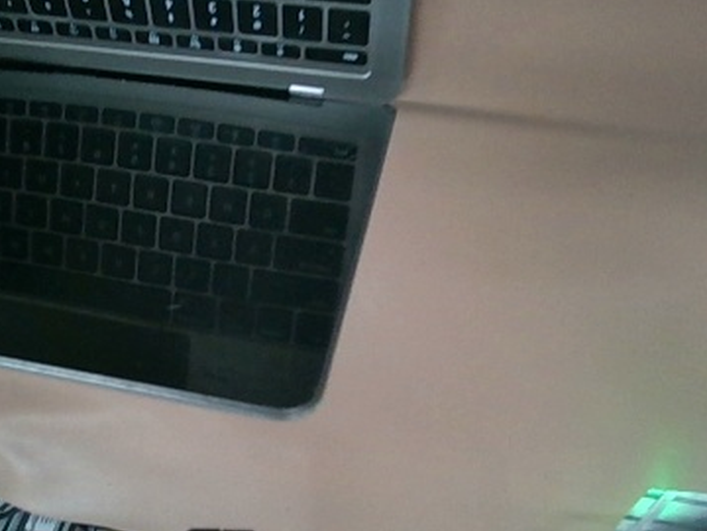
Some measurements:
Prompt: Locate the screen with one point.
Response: column 73, row 236

